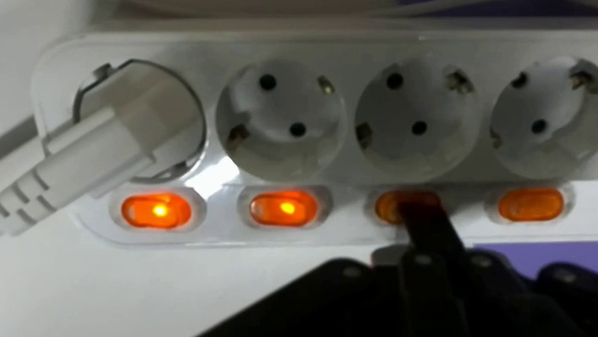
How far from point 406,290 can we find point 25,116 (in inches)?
6.39

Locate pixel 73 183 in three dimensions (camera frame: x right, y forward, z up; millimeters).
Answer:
(-61, 142, -4)

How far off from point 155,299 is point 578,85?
0.190 metres

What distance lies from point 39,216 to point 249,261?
0.095 meters

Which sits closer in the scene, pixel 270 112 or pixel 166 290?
pixel 270 112

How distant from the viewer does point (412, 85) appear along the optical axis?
6.67 inches

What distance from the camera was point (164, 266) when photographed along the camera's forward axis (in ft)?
0.735

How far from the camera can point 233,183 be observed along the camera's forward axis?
6.59 inches

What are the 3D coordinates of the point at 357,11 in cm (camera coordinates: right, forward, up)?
(2.1, 18.2, 5.6)

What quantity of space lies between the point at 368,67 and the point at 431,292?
7.2 cm

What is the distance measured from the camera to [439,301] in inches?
3.93

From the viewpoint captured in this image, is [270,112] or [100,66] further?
[270,112]

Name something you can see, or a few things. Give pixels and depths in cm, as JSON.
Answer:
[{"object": "white plug", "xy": [100, 130], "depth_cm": 13.9}, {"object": "white power strip", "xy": [349, 54], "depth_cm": 14.9}]

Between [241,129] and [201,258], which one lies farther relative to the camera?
[201,258]

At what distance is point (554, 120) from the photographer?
17.1 centimetres

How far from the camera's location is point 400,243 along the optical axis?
176mm

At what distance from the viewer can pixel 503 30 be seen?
0.476 ft

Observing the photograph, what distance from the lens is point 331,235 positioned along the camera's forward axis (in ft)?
0.581
